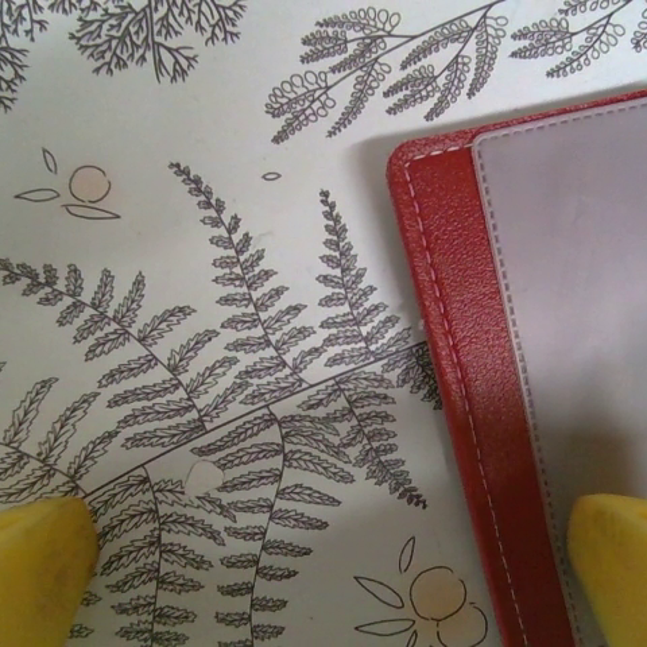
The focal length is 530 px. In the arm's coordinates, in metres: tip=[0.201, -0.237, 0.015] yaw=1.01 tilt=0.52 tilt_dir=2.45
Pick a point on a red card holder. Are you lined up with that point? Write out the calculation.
Red card holder: at (434, 178)
Spot straight below the gripper: (347, 510)
Offset right in the image ≈ 0.016 m
Offset up in the image ≈ 0.060 m
Image right, in the arm's axes = (cos(yaw), sin(yaw)) = (cos(1.01), sin(1.01)) = (0.532, 0.847)
Image up, in the arm's axes = (-sin(yaw), cos(yaw)) = (-0.847, 0.532)
Move = offset right × image right + offset up × image up = 0.016 × (0.532, 0.847) + 0.060 × (-0.847, 0.532) = (-0.042, 0.045) m
Goal = tip + move = (0.201, -0.237) + (-0.042, 0.045) = (0.159, -0.192) m
Distance to move = √((-0.042)² + 0.045²) = 0.062 m
Lined up (within 0.02 m)? 0.062 ≥ 0.02, so no
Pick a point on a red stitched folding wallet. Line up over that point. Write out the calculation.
Red stitched folding wallet: at (584, 241)
Spot straight below the gripper: (347, 510)
Offset right in the image ≈ 0.043 m
Offset up in the image ≈ 0.048 m
Image right, in the arm's axes = (cos(yaw), sin(yaw)) = (cos(1.01), sin(1.01)) = (0.532, 0.847)
Image up, in the arm's axes = (-sin(yaw), cos(yaw)) = (-0.847, 0.532)
Move = offset right × image right + offset up × image up = 0.043 × (0.532, 0.847) + 0.048 × (-0.847, 0.532) = (-0.018, 0.062) m
Goal = tip + move = (0.201, -0.237) + (-0.018, 0.062) = (0.183, -0.175) m
Distance to move = √((-0.018)² + 0.062²) = 0.065 m
Lined up to begin with (within 0.02 m)? 0.065 ≥ 0.02, so no
